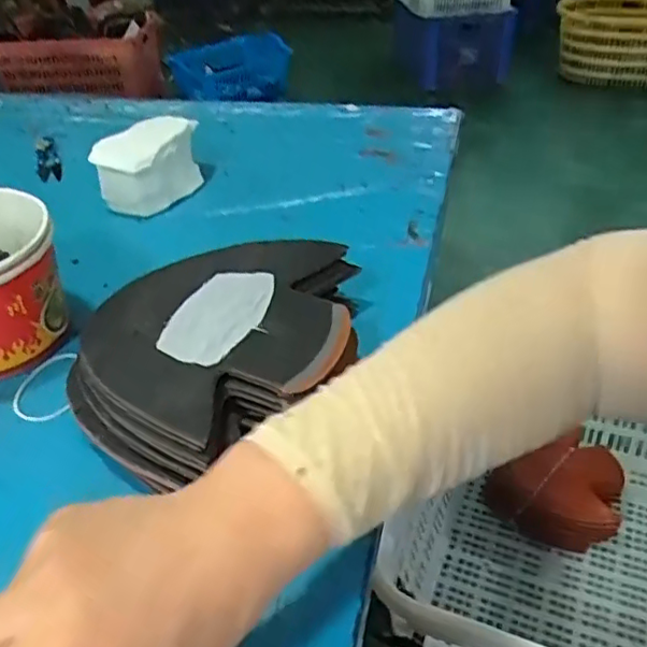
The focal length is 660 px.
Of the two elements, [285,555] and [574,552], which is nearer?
[285,555]

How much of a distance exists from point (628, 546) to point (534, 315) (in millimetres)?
1050

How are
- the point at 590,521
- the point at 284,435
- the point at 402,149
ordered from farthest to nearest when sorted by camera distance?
the point at 590,521
the point at 402,149
the point at 284,435

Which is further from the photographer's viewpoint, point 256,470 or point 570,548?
point 570,548

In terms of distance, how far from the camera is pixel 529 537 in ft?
3.804

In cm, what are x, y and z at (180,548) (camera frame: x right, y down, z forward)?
(-4.8, 7.6, 22.1)

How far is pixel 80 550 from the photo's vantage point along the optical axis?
0.210m

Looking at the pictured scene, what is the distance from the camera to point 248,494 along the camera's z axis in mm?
240

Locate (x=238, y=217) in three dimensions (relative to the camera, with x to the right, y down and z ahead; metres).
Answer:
(-0.079, -0.098, 0.611)

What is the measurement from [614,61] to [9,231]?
2.534 m

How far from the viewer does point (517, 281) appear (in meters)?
0.294

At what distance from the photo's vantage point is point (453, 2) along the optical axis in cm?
235.8

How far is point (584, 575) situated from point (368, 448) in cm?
104.3

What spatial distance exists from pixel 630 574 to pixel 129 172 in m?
1.041

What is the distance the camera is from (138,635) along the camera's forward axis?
200mm

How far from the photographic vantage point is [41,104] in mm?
894

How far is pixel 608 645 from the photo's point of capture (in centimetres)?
104.1

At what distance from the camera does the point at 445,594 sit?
3.563 feet

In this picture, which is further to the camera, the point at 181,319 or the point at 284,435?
the point at 181,319

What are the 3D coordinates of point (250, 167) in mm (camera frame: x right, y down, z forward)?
(-77, -166, 699)

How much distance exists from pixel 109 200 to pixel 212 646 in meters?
0.485

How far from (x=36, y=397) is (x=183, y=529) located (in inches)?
9.92

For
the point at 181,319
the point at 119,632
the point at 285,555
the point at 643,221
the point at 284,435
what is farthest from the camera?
the point at 643,221
